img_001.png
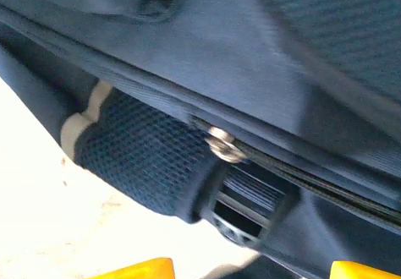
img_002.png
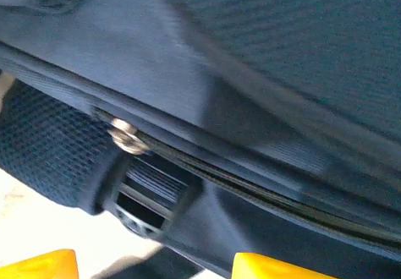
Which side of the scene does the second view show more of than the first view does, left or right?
right
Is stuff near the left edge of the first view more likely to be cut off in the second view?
yes
